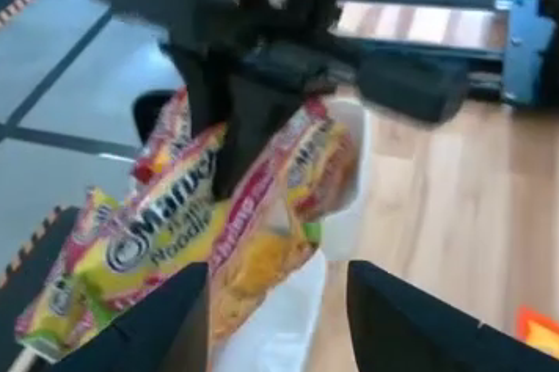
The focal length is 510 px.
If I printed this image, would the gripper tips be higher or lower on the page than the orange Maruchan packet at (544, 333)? higher
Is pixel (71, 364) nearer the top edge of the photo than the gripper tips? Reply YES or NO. NO
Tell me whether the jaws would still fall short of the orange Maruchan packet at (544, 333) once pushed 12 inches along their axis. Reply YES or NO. NO
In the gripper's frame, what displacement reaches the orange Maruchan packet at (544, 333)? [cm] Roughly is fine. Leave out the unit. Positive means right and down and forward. (20, 15, 19)
